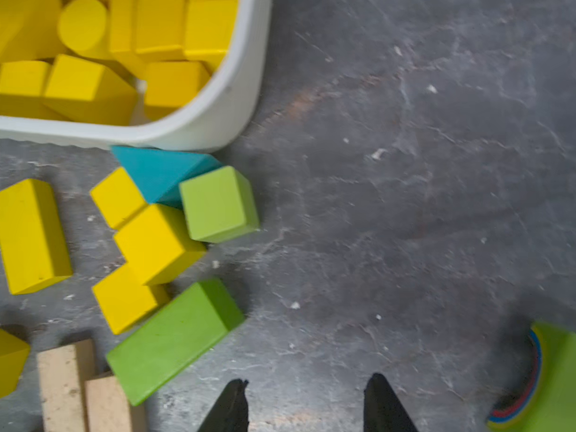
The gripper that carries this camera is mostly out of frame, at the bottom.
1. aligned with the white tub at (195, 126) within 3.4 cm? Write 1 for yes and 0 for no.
0
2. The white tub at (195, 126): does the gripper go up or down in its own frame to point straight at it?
up
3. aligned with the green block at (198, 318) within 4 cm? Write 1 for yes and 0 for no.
0
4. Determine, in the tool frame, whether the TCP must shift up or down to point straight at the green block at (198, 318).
down
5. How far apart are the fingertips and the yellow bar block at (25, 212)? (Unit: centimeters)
20 cm
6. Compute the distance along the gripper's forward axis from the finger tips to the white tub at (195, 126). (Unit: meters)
0.08 m
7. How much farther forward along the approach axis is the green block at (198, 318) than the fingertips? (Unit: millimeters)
59 mm
